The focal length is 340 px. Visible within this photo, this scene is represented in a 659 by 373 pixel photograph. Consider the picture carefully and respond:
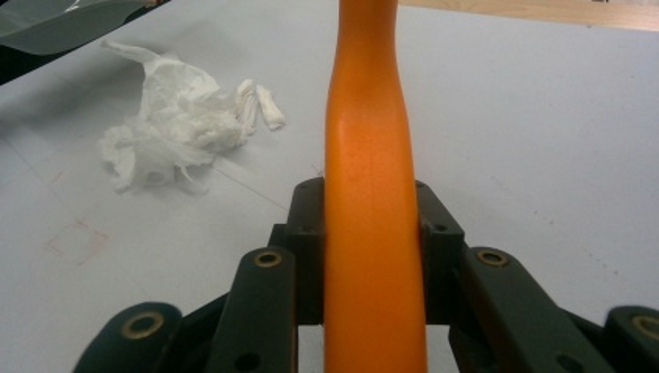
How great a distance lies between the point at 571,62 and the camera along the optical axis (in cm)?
27.9

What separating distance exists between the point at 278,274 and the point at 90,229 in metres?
0.243

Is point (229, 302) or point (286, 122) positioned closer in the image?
point (229, 302)

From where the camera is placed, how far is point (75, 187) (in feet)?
0.919

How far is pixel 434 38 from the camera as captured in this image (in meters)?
0.339

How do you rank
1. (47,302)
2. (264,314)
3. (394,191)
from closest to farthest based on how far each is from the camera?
(264,314) < (394,191) < (47,302)

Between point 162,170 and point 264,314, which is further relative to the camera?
point 162,170

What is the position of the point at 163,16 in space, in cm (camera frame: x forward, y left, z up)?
(51.0, 25.1, 25.9)

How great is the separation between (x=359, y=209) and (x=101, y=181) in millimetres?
279

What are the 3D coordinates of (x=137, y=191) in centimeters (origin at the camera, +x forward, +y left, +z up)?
(26.3, 15.0, -0.5)

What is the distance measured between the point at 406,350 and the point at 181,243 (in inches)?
7.51

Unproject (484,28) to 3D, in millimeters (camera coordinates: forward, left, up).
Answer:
(337, -156, 158)

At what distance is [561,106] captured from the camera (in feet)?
0.809

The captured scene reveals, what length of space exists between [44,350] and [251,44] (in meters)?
0.343

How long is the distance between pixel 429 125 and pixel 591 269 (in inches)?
5.36

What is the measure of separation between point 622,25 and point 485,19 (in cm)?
11.5

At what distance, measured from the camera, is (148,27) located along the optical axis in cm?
49.4

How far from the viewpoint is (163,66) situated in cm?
27.2

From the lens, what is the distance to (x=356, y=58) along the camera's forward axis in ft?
0.319

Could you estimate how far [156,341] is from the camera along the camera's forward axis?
2.08 inches

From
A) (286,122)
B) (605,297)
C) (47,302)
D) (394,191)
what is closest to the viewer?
(394,191)

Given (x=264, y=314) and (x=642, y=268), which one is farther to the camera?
(x=642, y=268)

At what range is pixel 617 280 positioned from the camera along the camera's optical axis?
0.538 feet
